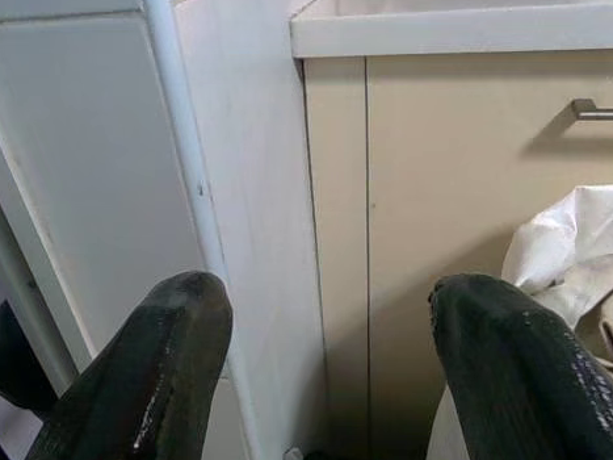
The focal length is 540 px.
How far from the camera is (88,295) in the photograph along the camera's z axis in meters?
0.391

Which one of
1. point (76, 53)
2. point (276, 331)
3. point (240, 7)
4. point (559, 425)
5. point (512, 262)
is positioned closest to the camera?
point (559, 425)

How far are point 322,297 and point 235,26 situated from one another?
367mm

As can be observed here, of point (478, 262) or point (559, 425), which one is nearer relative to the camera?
point (559, 425)

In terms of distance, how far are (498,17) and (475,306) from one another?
16.02 inches

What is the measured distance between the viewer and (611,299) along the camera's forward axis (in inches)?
15.81

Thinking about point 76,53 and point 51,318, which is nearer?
point 76,53

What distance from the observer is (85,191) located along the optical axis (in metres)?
0.337

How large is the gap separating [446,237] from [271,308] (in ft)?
0.671

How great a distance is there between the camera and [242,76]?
367mm

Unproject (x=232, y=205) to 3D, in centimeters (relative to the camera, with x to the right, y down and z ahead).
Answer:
(-5.1, -1.6, 36.7)

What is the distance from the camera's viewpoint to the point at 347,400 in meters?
0.731

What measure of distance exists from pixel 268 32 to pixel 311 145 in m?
0.148

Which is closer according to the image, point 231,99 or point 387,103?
point 231,99

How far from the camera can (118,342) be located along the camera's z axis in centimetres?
7.2

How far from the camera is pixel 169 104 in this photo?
11.50 inches

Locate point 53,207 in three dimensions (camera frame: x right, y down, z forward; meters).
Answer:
(-0.169, -0.015, 0.349)

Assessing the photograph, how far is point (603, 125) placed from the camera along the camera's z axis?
1.519 ft

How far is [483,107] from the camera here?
1.575ft

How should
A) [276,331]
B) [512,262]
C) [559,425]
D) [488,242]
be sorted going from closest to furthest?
[559,425] → [512,262] → [276,331] → [488,242]

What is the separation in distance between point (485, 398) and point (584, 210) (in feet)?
1.417

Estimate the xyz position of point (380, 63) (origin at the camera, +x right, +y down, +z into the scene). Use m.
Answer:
(0.065, -0.148, 0.482)

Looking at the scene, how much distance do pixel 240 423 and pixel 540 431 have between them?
0.420m
